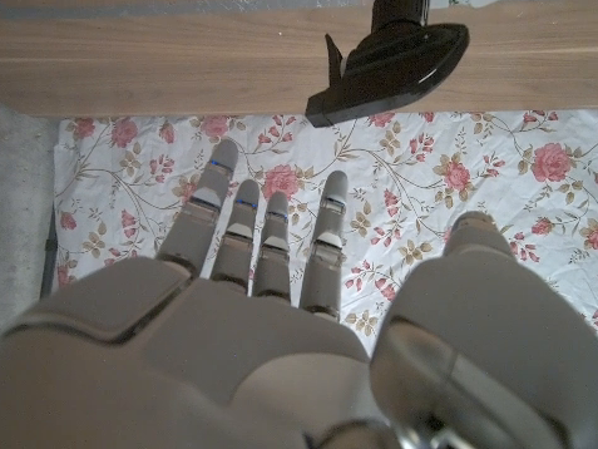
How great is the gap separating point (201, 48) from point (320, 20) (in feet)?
0.62

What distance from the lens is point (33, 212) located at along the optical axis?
2.124 ft

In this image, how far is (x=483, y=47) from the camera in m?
0.44

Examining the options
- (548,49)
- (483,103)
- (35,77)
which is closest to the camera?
(548,49)

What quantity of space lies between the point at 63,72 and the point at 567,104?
3.217 ft

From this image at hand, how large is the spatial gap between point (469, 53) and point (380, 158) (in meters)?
0.23

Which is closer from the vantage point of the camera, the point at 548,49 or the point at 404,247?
the point at 548,49

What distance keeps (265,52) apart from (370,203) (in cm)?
34.1

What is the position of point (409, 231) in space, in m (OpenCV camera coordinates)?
(0.242, 0.015, 0.606)

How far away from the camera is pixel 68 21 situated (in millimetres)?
396

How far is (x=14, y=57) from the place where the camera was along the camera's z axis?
45.8 cm

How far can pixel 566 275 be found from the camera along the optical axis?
0.57 m

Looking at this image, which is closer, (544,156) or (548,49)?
(548,49)

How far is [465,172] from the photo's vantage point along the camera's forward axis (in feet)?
2.01

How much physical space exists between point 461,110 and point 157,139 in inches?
26.86

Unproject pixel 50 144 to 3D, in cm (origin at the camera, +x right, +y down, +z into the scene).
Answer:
(-58.3, -17.2, 66.7)

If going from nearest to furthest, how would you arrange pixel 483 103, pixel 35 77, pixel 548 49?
pixel 548 49 < pixel 35 77 < pixel 483 103

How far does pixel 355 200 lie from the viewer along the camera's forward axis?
0.62 meters

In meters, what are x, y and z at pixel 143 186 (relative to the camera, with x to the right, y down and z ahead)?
(-0.349, -0.079, 0.634)

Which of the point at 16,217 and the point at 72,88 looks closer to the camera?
the point at 72,88

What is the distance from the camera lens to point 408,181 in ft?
2.02

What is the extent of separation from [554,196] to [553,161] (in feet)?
0.23

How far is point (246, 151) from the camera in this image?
637 millimetres
